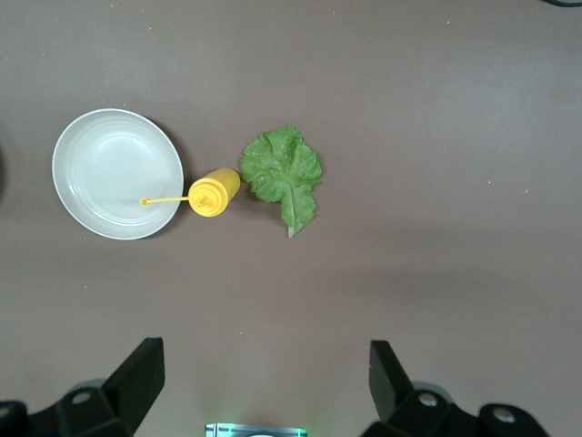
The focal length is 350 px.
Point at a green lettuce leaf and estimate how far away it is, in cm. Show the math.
Position in the image: (279, 166)
Edge pixels: (257, 139), (315, 210)
Span in pixels = sqrt((315 - 257)^2 + (210 - 139)^2) = 92 px
Physical span: about 14.3 cm
Depth = focal length * physical span / span in pixels = 350 * 14.3 / 92 = 54.4 cm
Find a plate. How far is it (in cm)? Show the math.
Position in the image: (114, 158)
Edge pixels: (69, 125), (167, 223)
Span in pixels = sqrt((167 - 69)^2 + (223 - 125)^2) = 139 px
Physical span: about 19.8 cm
Depth = focal length * physical span / span in pixels = 350 * 19.8 / 139 = 49.9 cm
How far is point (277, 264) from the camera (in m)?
0.59
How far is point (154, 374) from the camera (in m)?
0.14
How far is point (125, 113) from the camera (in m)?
0.51
